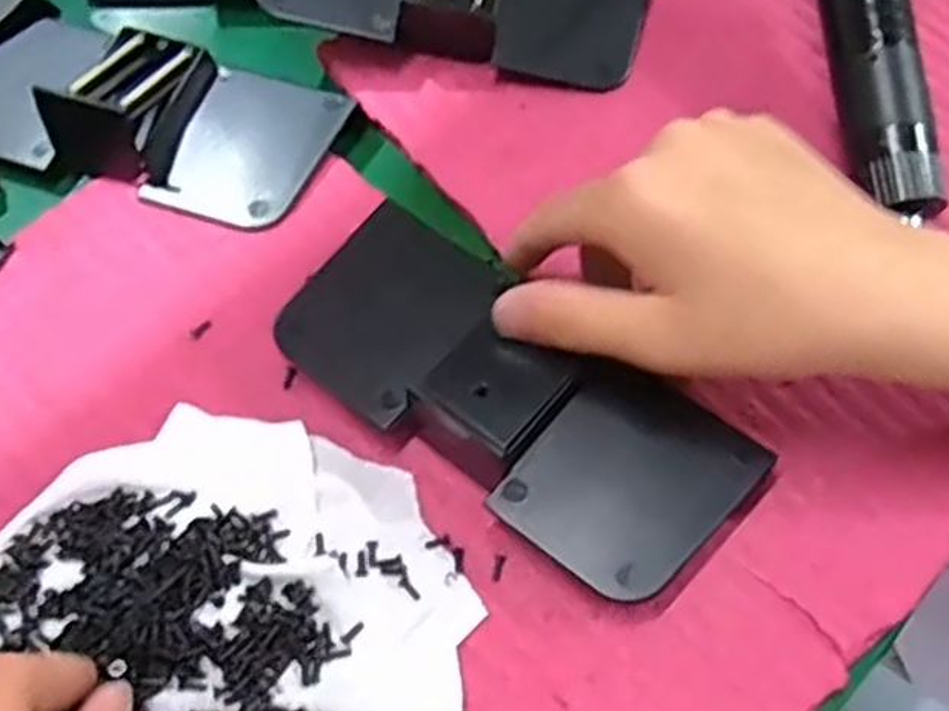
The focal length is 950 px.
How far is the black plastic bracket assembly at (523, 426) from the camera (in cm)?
30.6
